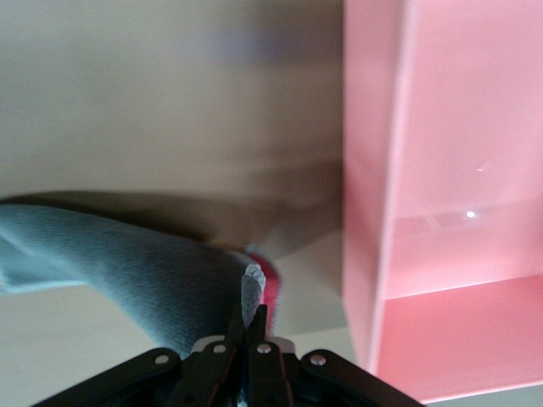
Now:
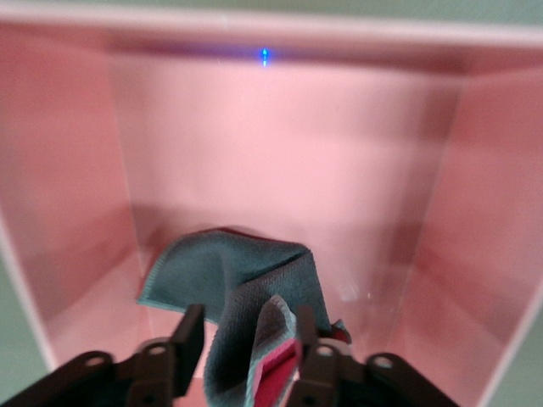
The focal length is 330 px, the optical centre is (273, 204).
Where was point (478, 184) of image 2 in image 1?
out of view
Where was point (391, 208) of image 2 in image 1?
out of view
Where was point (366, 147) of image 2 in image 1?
out of view
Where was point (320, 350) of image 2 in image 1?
on the gripper
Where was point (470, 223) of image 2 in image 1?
out of view
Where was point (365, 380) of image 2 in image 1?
on the gripper
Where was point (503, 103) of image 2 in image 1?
out of view
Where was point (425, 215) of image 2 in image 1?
out of view
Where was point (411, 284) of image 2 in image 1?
out of view
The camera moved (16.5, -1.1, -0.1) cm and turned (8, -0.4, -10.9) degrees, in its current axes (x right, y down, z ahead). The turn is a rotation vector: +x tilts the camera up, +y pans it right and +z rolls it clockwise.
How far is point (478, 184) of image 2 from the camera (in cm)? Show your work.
Same point in image 1: out of view, so can't triangulate
Depth: about 18.8 cm
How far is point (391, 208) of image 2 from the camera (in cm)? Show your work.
Same point in image 1: out of view, so can't triangulate
Depth: about 24.0 cm
